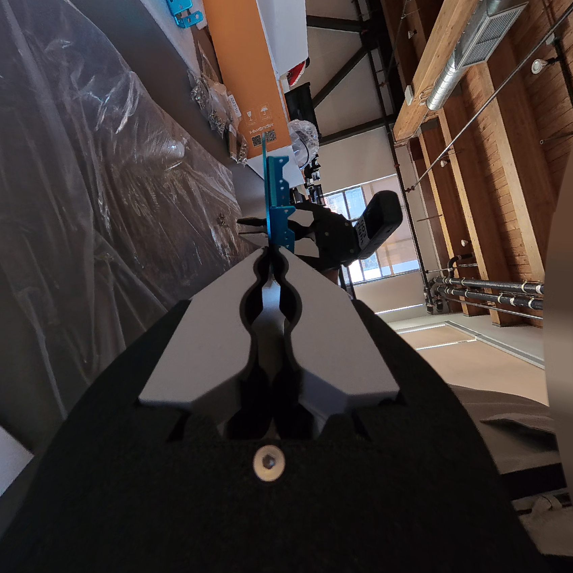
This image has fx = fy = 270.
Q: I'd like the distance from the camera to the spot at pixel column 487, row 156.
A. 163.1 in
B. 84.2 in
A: A
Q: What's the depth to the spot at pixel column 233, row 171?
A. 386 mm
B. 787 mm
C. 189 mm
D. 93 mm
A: A
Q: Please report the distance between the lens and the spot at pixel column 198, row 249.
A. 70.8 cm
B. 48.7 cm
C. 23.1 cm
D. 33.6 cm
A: C
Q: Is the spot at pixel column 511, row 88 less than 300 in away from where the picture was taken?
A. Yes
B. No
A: A
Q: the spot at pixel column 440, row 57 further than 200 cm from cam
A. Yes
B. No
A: A
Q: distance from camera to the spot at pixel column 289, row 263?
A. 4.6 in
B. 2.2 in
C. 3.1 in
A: A
